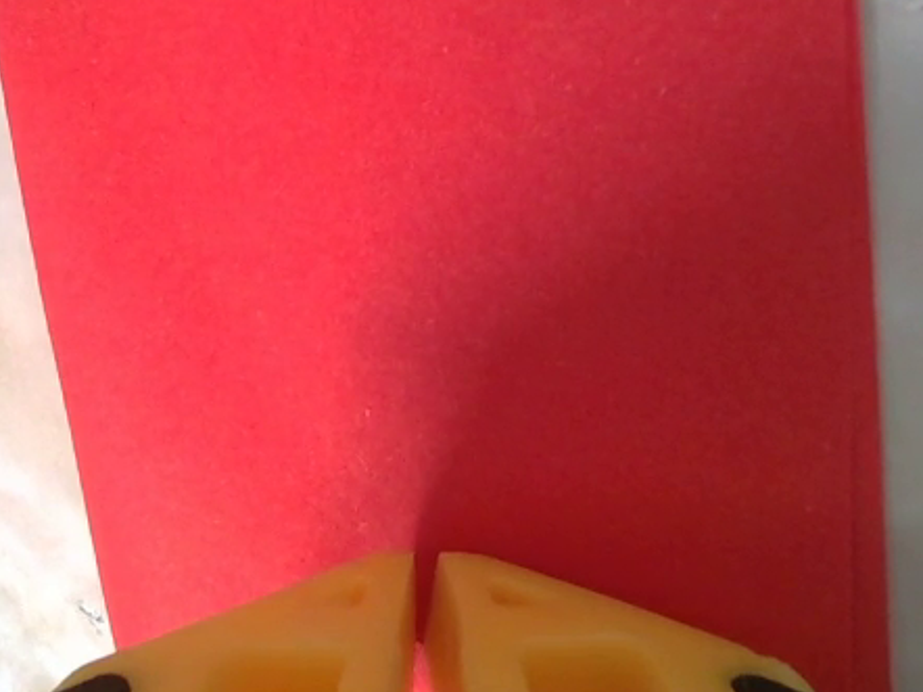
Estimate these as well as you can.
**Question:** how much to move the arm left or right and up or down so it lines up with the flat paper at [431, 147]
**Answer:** Just 0.0 inches left and 2.0 inches up.

